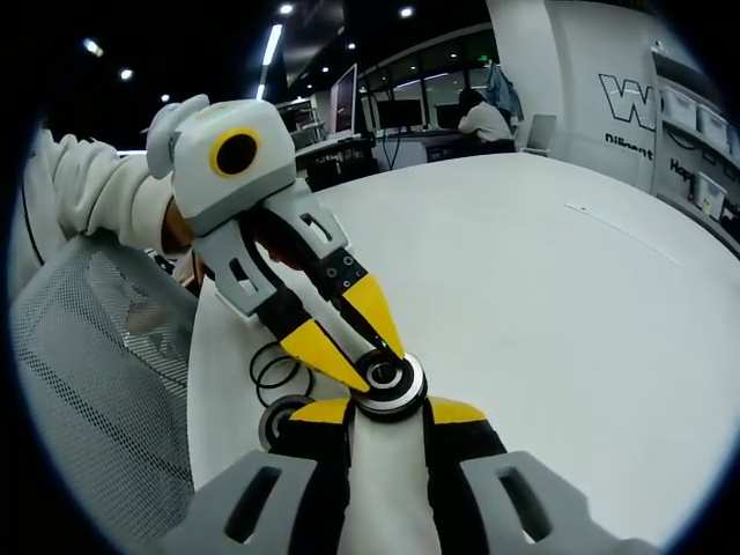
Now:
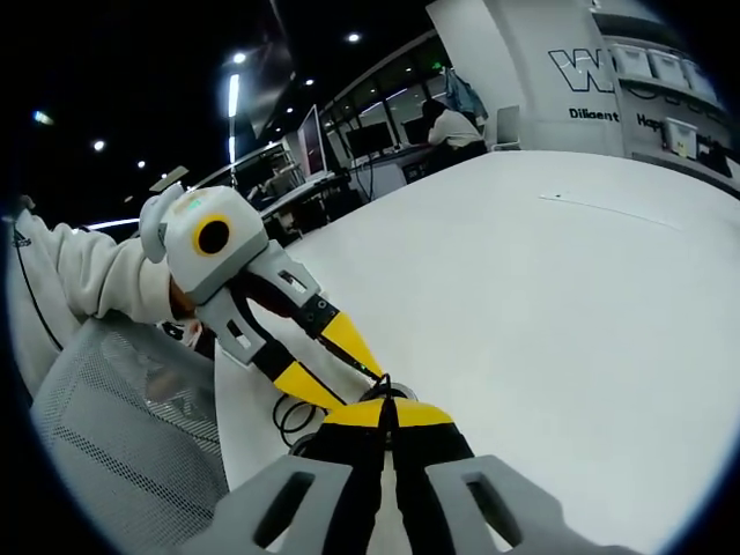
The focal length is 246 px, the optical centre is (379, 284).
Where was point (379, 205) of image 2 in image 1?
[404, 174]
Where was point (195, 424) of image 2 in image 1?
[166, 363]
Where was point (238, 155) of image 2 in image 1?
hidden
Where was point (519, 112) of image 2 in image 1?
[555, 123]
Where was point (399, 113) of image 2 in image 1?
[434, 95]
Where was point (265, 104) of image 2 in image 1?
[302, 58]
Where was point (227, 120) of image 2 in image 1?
[260, 67]
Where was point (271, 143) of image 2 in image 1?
[299, 99]
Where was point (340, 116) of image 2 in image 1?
[376, 84]
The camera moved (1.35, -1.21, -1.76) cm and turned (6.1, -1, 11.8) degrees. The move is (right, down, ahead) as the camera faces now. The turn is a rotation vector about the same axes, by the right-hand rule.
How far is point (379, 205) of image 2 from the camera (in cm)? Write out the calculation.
Match in image 1: (404, 174)
Lens distortion: too large to triangulate
Depth ≈ 62.6 cm
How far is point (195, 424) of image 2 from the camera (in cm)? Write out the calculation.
Match in image 1: (166, 363)
Lens distortion: too large to triangulate
Depth ≈ 18.3 cm
